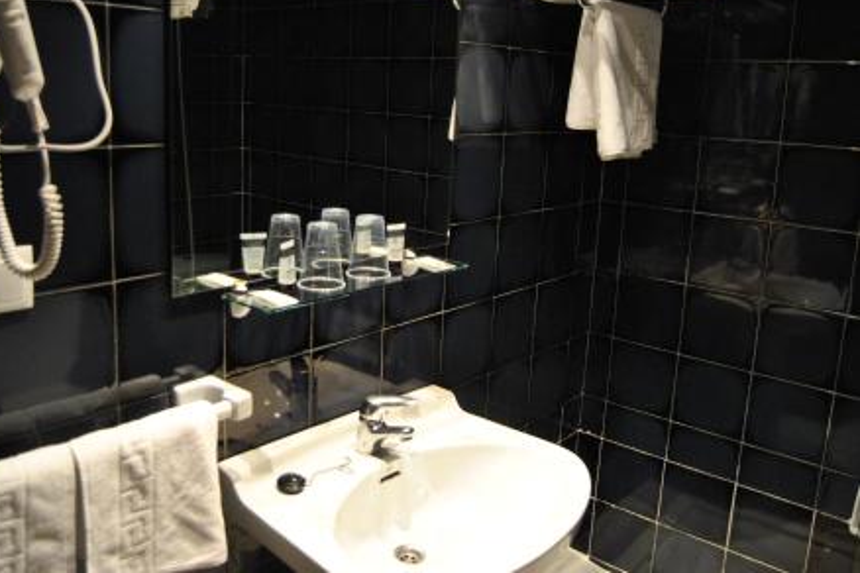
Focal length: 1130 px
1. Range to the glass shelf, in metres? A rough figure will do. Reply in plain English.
The glass shelf lies at roughly 1.8 metres from the camera.
